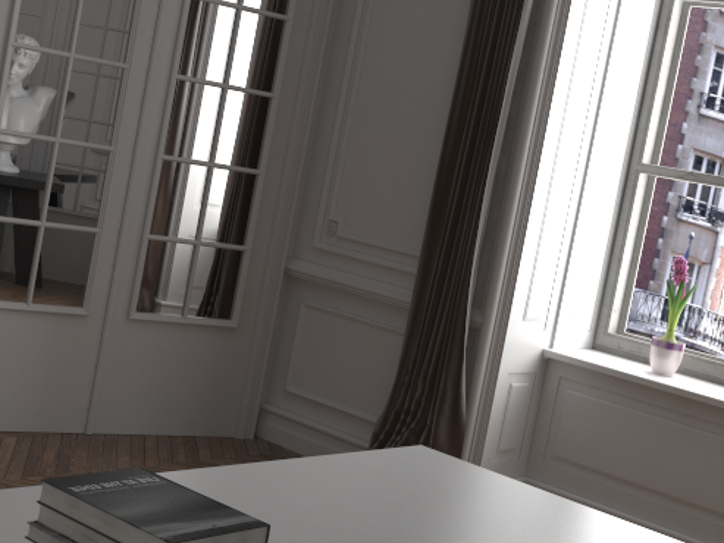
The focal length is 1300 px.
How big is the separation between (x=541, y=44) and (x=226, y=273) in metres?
1.65

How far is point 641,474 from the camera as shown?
5084mm

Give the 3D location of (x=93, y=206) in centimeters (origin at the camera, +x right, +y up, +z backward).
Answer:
(-107, 26, -514)

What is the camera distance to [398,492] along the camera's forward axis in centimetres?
246

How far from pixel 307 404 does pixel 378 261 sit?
2.40 feet

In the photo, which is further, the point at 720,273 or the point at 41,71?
the point at 720,273

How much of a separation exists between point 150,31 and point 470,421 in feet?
6.56

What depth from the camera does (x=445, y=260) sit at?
515 cm

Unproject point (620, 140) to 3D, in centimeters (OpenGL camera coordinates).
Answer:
(107, 55, -542)

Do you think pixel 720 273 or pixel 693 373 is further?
pixel 720 273

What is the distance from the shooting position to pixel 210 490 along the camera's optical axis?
88.0 inches

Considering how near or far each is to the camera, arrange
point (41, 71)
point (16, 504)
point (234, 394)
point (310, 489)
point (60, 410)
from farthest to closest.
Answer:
point (234, 394), point (60, 410), point (41, 71), point (310, 489), point (16, 504)

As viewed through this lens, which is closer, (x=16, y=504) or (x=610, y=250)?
(x=16, y=504)

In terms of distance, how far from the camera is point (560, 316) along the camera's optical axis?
17.5 feet

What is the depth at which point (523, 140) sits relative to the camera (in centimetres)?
499

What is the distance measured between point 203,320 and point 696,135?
3954 millimetres

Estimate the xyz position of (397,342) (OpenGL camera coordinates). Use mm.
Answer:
(144, -293, -5392)

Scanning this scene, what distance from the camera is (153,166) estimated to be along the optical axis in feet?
17.2

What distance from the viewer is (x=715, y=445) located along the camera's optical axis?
4.90m

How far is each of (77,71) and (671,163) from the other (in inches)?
174

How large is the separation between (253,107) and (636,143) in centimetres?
162

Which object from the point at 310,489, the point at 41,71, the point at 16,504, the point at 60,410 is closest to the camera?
the point at 16,504

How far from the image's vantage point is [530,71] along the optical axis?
16.4 ft
